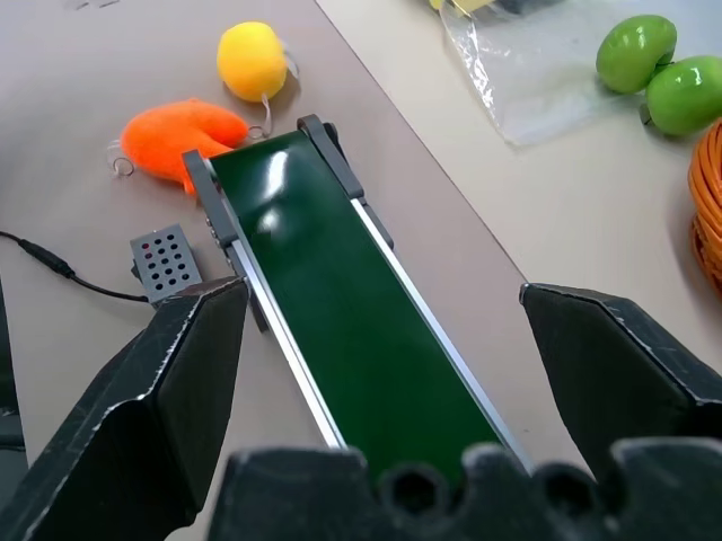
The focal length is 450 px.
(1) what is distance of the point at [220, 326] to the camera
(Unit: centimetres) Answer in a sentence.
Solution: Measured from the camera, the point at [220, 326] is 8.2 cm away.
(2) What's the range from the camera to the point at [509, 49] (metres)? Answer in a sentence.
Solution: The depth of the point at [509, 49] is 0.522 m.
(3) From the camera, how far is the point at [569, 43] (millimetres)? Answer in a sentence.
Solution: In this image, the depth of the point at [569, 43] is roughly 534 mm.
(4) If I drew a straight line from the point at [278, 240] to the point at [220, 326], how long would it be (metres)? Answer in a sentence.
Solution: Taking depth into account, the point at [278, 240] and the point at [220, 326] are 0.231 m apart.
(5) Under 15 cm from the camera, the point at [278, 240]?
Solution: no
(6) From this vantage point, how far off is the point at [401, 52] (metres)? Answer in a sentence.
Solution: The point at [401, 52] has a depth from the camera of 0.531 m.
